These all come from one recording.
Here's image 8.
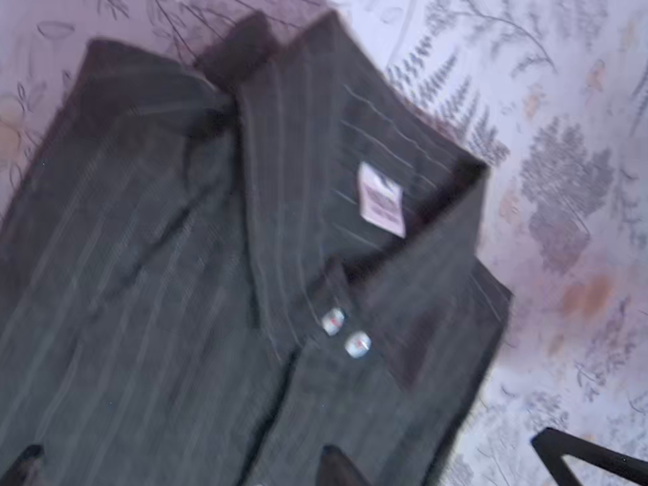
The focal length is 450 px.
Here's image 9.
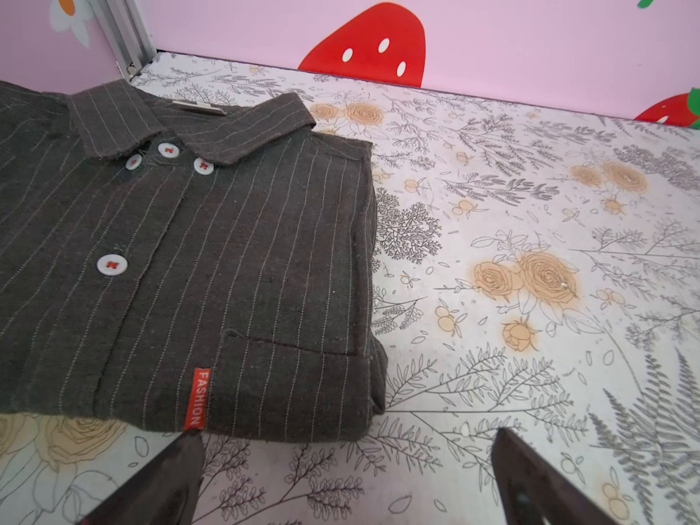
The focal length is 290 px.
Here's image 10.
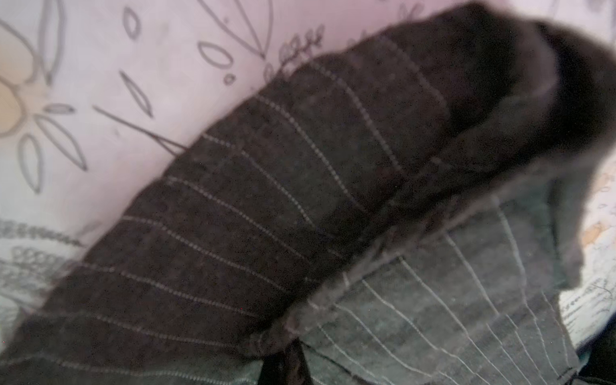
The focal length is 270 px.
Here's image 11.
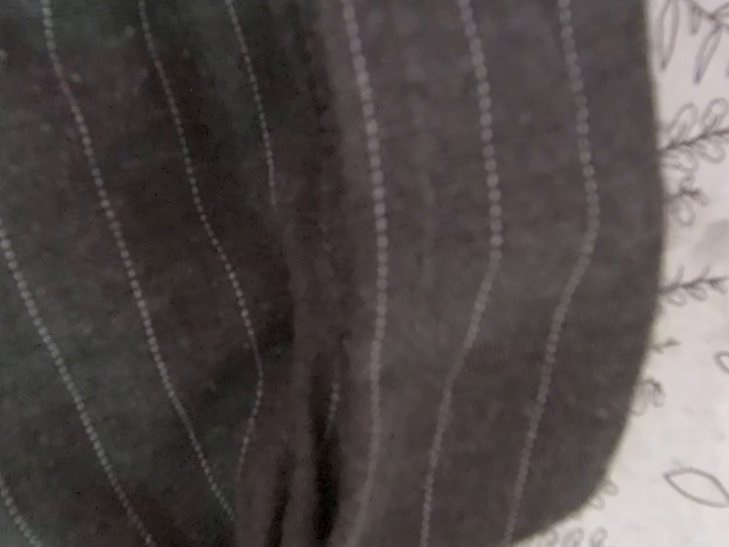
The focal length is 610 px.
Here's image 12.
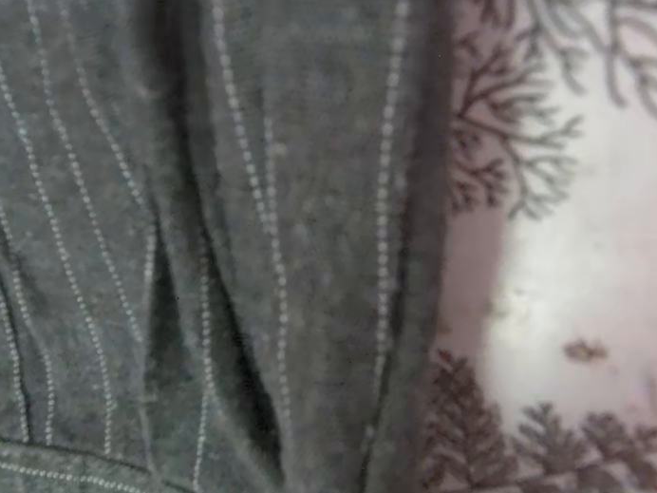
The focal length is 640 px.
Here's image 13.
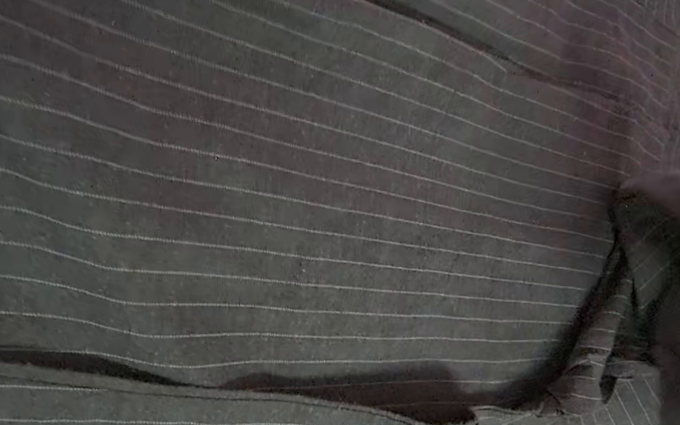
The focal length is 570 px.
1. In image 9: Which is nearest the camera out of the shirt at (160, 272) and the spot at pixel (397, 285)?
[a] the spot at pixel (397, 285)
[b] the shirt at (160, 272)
b
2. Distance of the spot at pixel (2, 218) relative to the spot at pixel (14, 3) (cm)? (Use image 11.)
2.3 centimeters
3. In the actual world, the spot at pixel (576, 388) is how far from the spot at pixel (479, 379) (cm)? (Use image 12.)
1.1 centimeters
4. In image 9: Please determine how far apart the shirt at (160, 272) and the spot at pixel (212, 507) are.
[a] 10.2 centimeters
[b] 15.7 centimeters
a
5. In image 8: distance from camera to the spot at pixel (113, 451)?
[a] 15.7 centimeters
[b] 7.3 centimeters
a
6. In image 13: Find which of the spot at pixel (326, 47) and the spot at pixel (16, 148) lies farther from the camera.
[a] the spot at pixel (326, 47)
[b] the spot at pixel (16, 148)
a
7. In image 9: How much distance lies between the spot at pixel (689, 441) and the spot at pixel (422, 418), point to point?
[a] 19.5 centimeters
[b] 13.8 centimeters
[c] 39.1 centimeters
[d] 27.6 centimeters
b
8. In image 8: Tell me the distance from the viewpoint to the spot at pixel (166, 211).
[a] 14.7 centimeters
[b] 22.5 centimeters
a
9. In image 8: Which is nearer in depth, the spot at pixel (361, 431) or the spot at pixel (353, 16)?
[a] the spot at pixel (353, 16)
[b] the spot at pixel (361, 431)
a
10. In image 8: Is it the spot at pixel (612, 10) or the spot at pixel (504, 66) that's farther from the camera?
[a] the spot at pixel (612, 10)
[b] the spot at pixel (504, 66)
a
